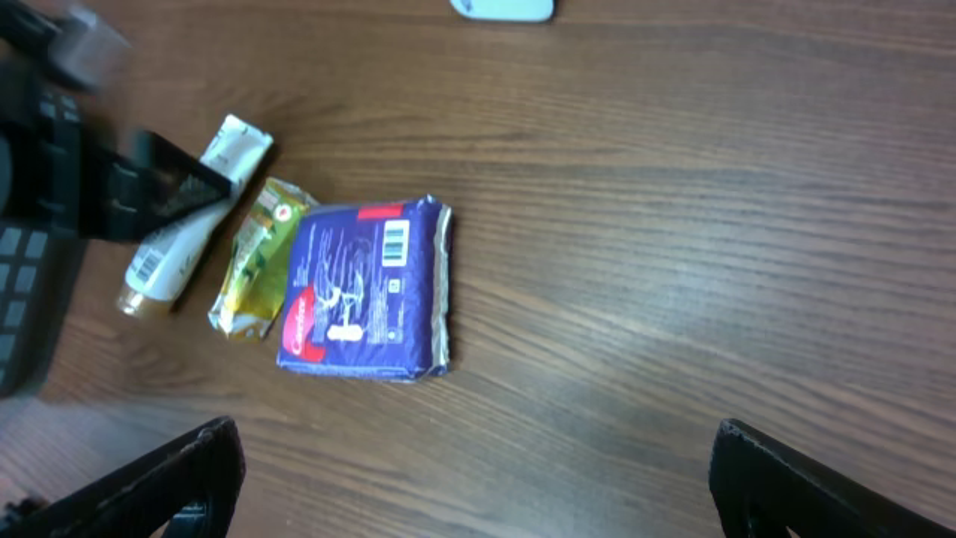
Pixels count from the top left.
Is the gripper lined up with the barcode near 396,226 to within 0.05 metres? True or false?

false

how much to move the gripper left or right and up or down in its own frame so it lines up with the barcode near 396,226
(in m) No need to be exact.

0.06 metres left, then 0.05 metres down

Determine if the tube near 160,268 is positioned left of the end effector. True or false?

true

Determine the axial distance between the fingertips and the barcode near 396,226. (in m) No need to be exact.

~0.25 metres

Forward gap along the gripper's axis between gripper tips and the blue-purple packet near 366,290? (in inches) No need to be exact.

~9 inches

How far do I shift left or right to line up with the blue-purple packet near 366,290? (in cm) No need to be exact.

8 centimetres left

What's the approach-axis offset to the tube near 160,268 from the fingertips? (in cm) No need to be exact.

~32 centimetres

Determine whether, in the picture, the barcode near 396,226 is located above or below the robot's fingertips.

above

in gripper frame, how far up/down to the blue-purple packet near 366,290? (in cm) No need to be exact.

9 centimetres down

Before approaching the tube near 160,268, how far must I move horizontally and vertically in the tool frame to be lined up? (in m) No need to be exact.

0.29 metres left, then 0.11 metres down

